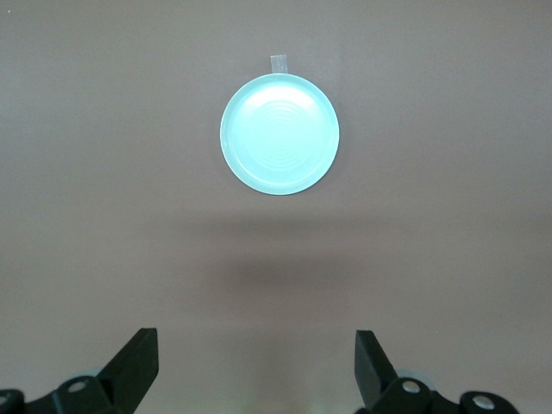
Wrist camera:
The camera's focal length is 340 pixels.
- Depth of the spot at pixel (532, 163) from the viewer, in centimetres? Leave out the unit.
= 52.2
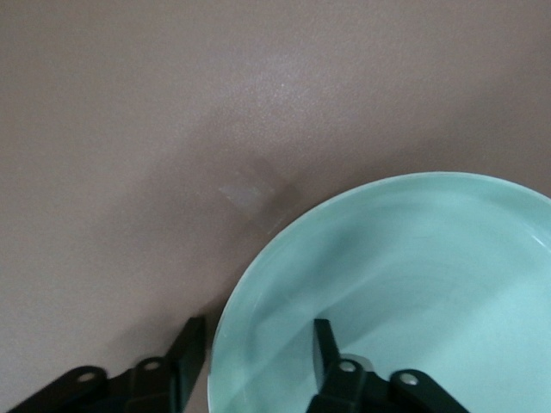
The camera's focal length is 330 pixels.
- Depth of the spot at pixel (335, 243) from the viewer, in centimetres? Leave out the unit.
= 14.4
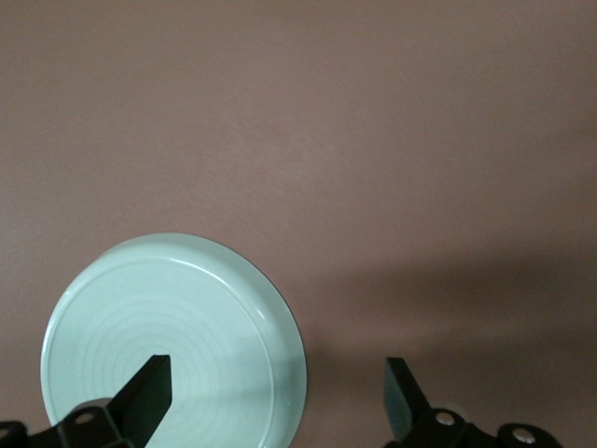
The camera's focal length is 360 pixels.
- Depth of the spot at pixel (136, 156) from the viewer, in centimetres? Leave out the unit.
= 23.9
